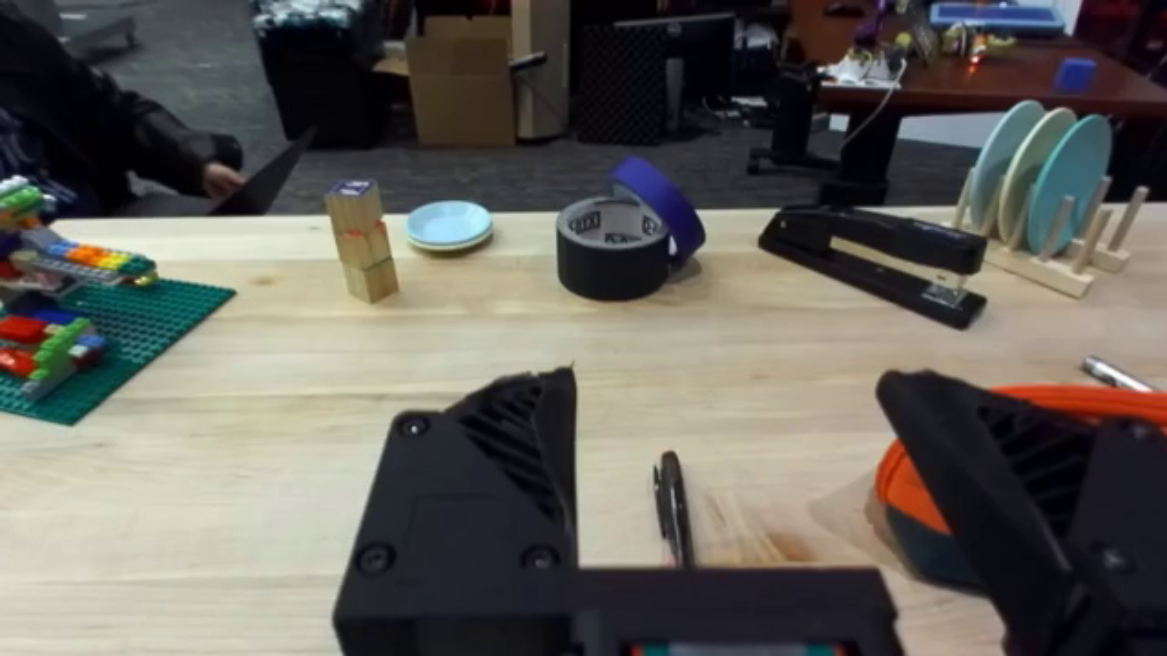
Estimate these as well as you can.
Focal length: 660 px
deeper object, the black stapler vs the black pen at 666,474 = black stapler
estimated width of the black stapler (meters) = 0.060
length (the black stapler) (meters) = 0.149
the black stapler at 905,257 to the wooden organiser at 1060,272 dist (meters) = 0.139
